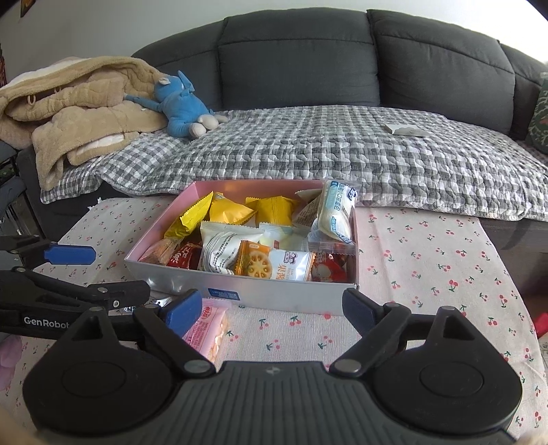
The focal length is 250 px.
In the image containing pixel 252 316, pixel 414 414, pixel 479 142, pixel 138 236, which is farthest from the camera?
pixel 479 142

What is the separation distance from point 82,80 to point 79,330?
3.330ft

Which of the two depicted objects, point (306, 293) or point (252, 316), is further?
point (252, 316)

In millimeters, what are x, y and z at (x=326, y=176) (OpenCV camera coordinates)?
(84, -87, 379)

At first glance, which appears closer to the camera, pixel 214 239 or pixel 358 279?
pixel 358 279

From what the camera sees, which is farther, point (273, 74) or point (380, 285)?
point (273, 74)

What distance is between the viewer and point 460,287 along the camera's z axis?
0.737 ft

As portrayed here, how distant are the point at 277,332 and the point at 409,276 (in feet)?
0.519

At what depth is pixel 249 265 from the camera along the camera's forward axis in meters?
0.237

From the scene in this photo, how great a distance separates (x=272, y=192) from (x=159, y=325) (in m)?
0.315

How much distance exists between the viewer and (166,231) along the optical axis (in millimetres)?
305

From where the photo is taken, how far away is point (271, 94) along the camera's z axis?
76.0 centimetres

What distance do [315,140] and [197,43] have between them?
795 mm

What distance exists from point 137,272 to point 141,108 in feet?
2.485

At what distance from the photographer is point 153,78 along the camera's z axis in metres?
0.790

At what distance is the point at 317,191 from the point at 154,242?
0.219 meters

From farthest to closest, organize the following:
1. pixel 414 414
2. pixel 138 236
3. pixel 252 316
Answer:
pixel 138 236 → pixel 252 316 → pixel 414 414

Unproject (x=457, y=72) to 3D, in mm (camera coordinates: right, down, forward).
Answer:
(624, -538, 551)

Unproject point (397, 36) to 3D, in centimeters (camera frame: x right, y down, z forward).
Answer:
(42.9, -66.6, 59.3)

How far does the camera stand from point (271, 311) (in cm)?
23.9

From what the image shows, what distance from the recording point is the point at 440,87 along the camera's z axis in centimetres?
59.5

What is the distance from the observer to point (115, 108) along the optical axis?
2.196ft

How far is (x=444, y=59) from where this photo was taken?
1.816 feet
